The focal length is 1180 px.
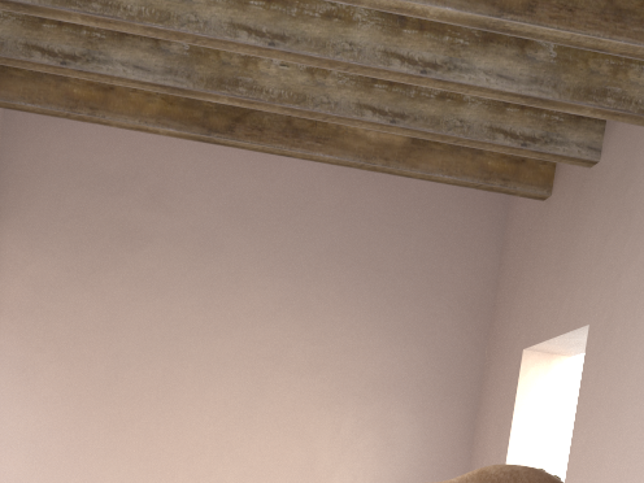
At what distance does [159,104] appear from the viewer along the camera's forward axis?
5544 mm

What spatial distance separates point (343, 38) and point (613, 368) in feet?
5.02

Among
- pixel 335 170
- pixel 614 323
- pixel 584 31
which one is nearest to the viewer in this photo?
pixel 584 31

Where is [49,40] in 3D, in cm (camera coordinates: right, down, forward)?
(-105, -73, 496)

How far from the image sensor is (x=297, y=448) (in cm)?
599

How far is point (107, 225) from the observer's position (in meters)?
6.05

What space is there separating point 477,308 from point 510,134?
1.30 m

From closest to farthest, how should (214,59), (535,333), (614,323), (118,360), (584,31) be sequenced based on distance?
1. (584,31)
2. (614,323)
3. (214,59)
4. (535,333)
5. (118,360)

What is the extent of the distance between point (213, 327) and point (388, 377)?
0.92 metres

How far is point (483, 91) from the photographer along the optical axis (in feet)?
15.4

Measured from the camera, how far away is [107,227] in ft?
19.8

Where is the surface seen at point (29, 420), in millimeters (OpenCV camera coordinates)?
(-1434, 823, 5784)

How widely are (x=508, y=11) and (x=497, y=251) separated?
2377 millimetres

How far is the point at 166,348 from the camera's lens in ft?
19.6

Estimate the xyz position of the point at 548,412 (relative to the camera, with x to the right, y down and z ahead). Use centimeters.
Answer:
(107, 77, 565)

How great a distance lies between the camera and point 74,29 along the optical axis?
16.4 feet

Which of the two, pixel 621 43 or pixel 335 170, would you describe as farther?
pixel 335 170

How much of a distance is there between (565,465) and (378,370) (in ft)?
9.66

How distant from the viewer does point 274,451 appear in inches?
235

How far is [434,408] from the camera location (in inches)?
242

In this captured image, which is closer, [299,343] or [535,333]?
[535,333]

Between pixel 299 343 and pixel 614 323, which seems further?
pixel 299 343

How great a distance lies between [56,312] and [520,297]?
2237 millimetres
